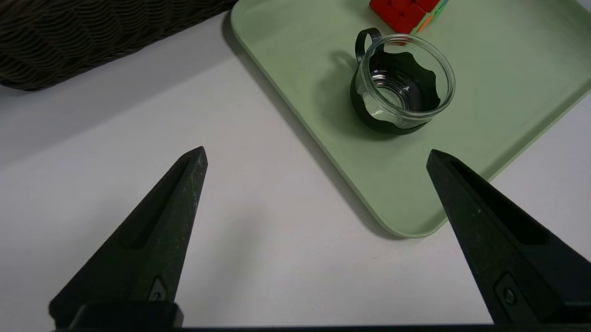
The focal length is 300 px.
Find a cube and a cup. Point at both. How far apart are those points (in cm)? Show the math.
Cube: pixel (407, 14), depth ≈ 28.5 cm
Cup: pixel (403, 83), depth ≈ 26.4 cm
Gap across the image ≈ 7.4 cm
Depth gap = 28.5 − 26.4 = 2.1 cm
Distance = √(gap across the image² + depth gap²) = √(7.4² + 2.1²) = 7.7 cm
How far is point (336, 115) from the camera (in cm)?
26.4
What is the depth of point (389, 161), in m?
0.26
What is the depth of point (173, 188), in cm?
9.3
